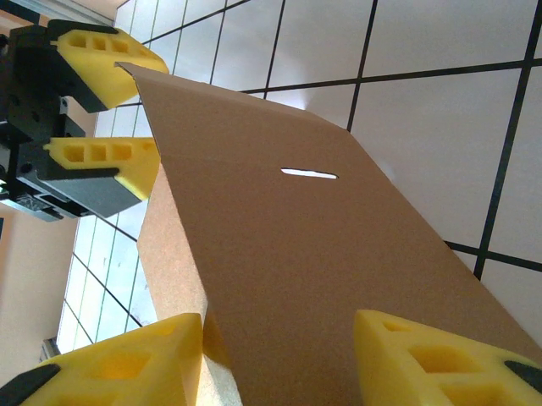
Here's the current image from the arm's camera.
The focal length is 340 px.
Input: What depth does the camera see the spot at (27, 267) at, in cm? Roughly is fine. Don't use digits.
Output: seventy-one centimetres
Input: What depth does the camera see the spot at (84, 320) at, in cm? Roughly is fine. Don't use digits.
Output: fifty-nine centimetres
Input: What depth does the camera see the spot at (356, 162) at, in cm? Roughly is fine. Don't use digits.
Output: twenty centimetres
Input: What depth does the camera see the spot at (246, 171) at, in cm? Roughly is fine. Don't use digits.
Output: fourteen centimetres
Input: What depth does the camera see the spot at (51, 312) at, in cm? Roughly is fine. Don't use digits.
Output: seventy-six centimetres
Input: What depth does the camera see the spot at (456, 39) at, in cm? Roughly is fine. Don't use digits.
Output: twenty centimetres
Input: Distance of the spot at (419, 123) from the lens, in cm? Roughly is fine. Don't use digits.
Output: twenty-one centimetres
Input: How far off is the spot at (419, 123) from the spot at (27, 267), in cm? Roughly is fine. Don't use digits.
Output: eighty-two centimetres
